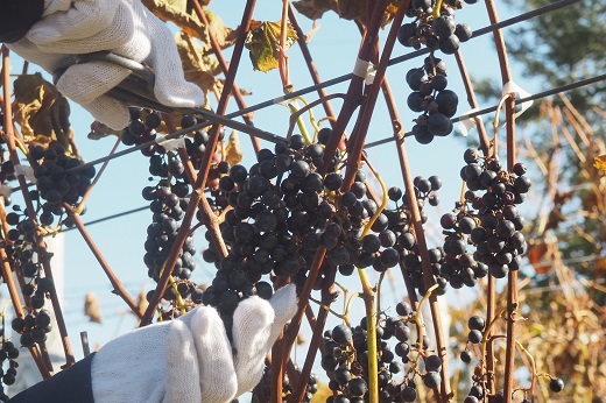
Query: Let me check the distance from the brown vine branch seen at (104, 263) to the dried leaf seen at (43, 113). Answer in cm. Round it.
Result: 21 centimetres
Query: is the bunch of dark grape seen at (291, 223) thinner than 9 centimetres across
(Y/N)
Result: N
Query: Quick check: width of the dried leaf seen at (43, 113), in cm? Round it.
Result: 5 centimetres
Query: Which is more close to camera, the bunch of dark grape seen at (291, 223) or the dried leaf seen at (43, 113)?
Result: the bunch of dark grape
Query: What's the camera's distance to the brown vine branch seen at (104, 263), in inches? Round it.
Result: 45 inches
